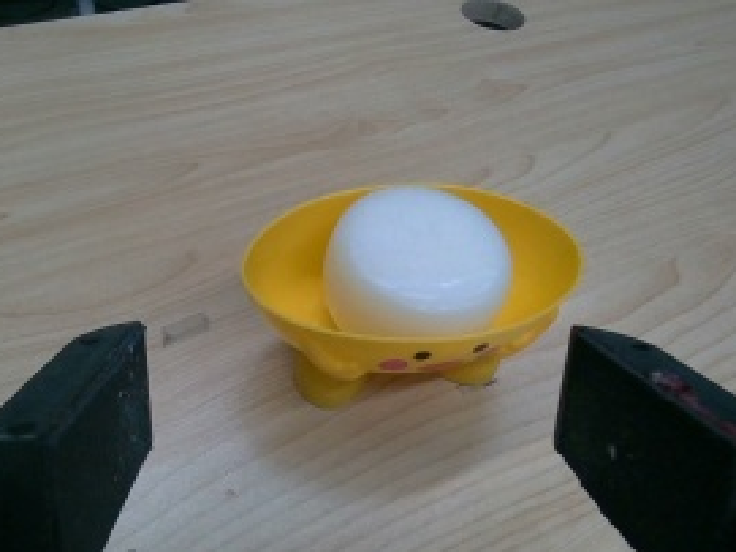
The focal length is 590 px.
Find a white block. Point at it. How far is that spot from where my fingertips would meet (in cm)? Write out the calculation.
Where the fingertips would meet: pixel (346, 365), depth ≈ 11.4 cm
White block: pixel (419, 265), depth ≈ 19.8 cm
Ahead = object depth - fingertip depth = 19.8 - 11.4 = 8.4 cm
Right of the fingertips ≈ 3.2 cm
Down from the fingertips ≈ -2.8 cm
Distance = √(ahead² + right² + down²) = √(8.4² + 3.2² + (-2.8)²) = 9.4 cm
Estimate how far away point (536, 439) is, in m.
0.235
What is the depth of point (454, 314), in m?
0.194
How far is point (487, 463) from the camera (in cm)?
22.7
